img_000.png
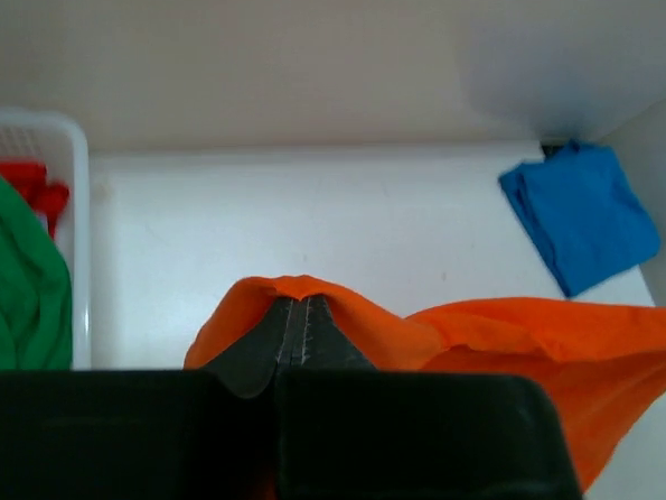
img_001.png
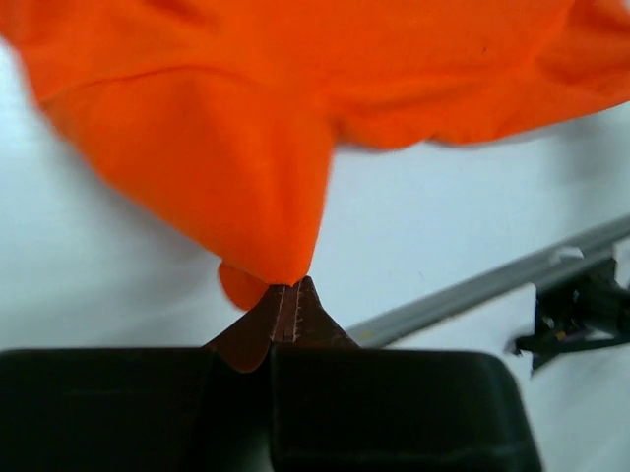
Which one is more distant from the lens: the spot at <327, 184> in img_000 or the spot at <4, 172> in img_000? The spot at <327, 184> in img_000
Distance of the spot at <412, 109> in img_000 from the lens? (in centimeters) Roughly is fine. ~61 cm
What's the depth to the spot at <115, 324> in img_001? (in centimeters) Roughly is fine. ~24 cm
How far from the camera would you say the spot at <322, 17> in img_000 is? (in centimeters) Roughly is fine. ~42 cm
